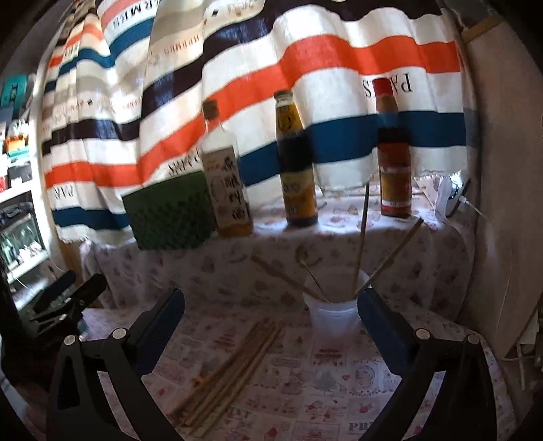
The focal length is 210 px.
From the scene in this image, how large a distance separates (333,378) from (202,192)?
388mm

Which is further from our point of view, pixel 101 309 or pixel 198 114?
pixel 101 309

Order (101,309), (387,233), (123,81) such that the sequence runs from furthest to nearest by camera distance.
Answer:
(101,309), (123,81), (387,233)

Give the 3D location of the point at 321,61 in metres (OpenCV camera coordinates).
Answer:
(0.071, -0.240, 0.222)

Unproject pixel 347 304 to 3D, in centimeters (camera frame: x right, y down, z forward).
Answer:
(9.3, 9.3, 23.2)

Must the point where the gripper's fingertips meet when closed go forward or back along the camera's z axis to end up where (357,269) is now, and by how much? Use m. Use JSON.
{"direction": "forward", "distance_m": 0.165}

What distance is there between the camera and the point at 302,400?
0.648 ft

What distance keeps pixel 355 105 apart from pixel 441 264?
0.317m

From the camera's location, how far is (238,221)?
0.375 meters

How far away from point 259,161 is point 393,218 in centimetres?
26.6

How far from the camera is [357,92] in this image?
249mm

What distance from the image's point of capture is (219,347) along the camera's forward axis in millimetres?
308

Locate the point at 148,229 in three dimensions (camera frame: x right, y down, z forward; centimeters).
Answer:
(-25.5, 0.2, 37.6)

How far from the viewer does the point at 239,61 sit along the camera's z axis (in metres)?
0.286

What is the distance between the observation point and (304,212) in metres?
0.360

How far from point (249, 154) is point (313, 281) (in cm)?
24.9

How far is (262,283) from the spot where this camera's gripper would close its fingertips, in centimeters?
26.7

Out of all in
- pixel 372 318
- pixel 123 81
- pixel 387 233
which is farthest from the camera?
pixel 123 81

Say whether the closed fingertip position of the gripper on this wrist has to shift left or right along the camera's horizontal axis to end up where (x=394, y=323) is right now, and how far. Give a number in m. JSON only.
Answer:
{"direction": "right", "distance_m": 0.051}

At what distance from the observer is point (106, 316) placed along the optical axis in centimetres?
40.3

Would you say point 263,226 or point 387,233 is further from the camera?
point 263,226

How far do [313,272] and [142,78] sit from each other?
1.981 ft

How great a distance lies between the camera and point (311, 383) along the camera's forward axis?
223mm

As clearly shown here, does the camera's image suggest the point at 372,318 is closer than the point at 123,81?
Yes

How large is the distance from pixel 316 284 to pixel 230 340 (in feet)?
0.592

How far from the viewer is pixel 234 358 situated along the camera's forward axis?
28.4cm

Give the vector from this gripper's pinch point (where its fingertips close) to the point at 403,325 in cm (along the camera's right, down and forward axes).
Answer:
(5.3, 0.4, -6.2)
